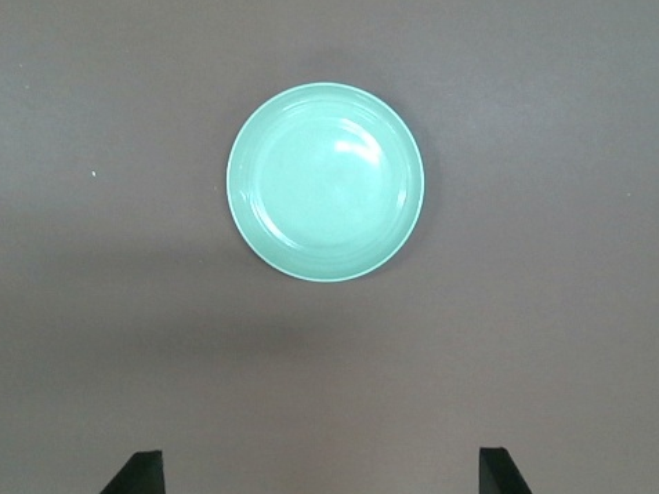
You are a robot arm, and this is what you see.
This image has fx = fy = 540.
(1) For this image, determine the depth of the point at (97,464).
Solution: approximately 62.8cm
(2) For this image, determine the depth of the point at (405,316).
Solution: approximately 57.4cm
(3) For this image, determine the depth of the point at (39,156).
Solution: approximately 58.1cm
